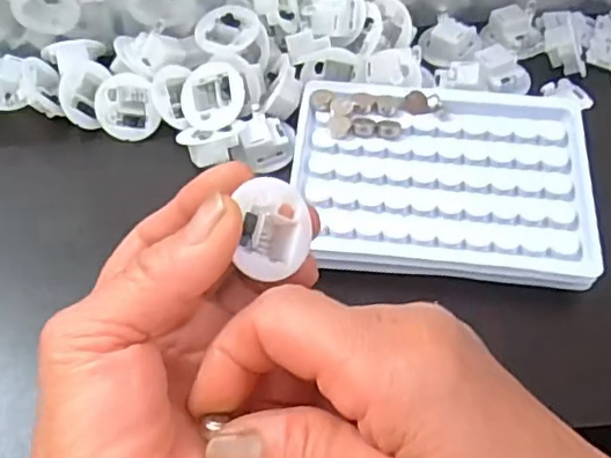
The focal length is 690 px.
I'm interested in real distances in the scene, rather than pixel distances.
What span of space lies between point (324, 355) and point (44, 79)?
0.780 feet

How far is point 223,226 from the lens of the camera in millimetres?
203

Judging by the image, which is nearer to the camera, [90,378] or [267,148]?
[90,378]

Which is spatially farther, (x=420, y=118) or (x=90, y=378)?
(x=420, y=118)

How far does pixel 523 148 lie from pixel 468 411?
18.5 cm

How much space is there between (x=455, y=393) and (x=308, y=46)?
0.746 ft

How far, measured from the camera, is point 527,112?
0.331 m

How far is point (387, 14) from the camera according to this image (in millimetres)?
361

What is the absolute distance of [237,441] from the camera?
201 millimetres

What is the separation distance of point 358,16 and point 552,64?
0.339 ft

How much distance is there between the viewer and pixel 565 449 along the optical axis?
17.7 centimetres

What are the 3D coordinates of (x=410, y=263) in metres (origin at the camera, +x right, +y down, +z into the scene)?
(0.044, 0.015, 0.295)

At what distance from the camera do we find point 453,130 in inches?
12.91

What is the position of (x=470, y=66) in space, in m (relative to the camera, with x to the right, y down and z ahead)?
(0.081, -0.080, 0.344)

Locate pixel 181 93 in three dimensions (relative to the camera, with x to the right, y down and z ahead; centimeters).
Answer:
(-6.1, -6.7, 33.5)

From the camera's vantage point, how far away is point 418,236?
0.296 m

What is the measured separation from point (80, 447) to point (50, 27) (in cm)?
24.3

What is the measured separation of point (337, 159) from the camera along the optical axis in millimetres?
319

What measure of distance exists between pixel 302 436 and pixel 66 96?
0.219 metres

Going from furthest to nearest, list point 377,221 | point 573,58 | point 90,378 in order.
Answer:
point 573,58 > point 377,221 > point 90,378

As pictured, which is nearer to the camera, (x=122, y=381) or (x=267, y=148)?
(x=122, y=381)

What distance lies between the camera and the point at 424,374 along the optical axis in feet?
0.548

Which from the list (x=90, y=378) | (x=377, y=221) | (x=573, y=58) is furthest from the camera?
(x=573, y=58)
